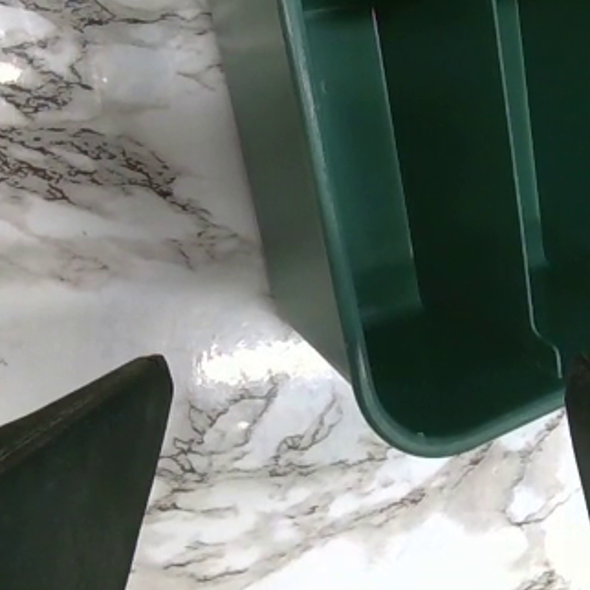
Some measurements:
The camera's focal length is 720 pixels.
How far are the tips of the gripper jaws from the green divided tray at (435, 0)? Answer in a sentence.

The Euclidean distance from the gripper fingertips to the green divided tray at (435, 0) is 11.4 cm.

